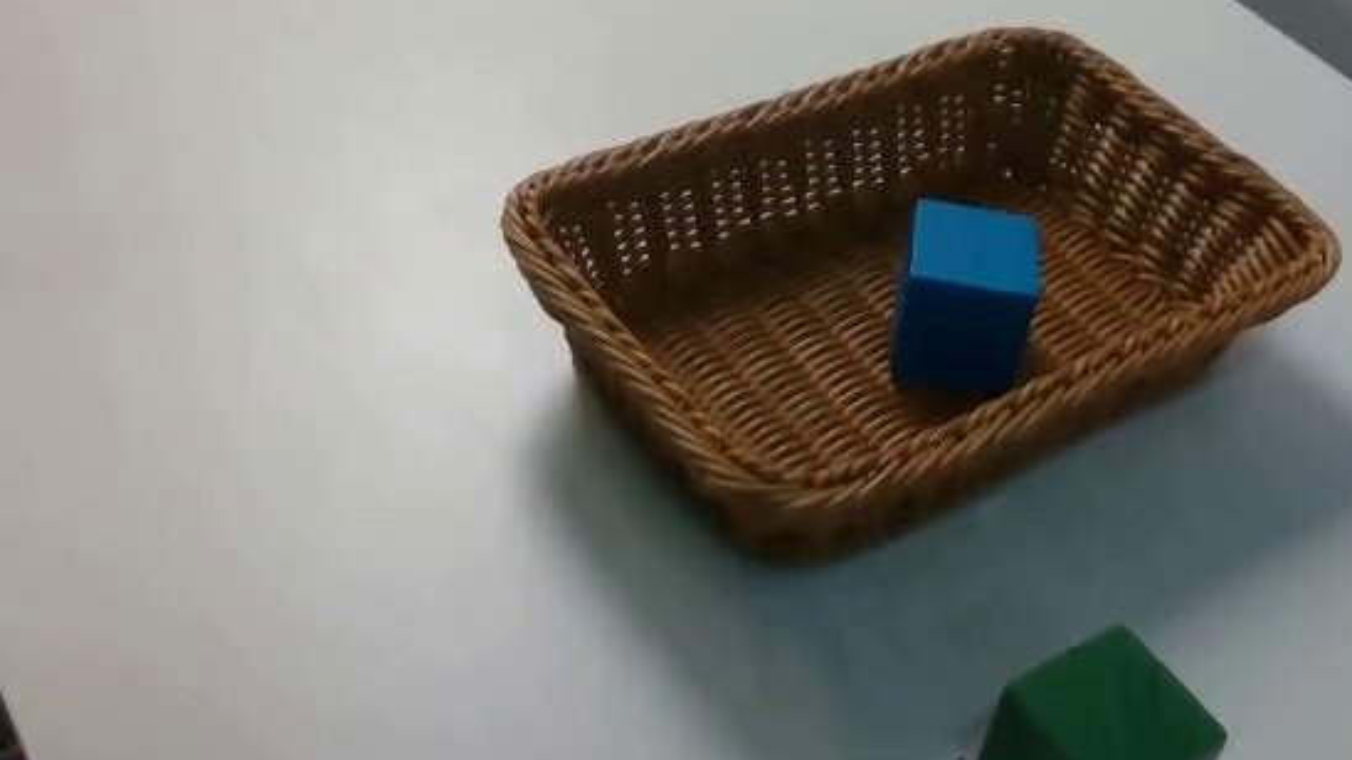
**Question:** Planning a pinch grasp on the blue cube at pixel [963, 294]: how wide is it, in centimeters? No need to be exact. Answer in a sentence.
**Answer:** For the blue cube at pixel [963, 294], the width is 5 cm.

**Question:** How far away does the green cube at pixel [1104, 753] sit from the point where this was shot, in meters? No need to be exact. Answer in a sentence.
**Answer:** In camera coordinates, the green cube at pixel [1104, 753] has a depth of 0.45 m.

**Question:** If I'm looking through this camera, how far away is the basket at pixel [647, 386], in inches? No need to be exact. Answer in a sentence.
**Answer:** The z-distance from the camera to the basket at pixel [647, 386] is 20 in.

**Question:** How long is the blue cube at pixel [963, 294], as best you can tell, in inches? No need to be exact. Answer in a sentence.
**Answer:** At full length, the blue cube at pixel [963, 294] measures close to 3 in.

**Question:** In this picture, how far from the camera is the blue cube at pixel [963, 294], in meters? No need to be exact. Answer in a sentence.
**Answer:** The distance from the camera to the blue cube at pixel [963, 294] is 0.57 m.

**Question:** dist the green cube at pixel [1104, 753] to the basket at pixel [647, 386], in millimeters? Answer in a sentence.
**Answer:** A straight line from the green cube at pixel [1104, 753] to the basket at pixel [647, 386] would be 188 mm long.

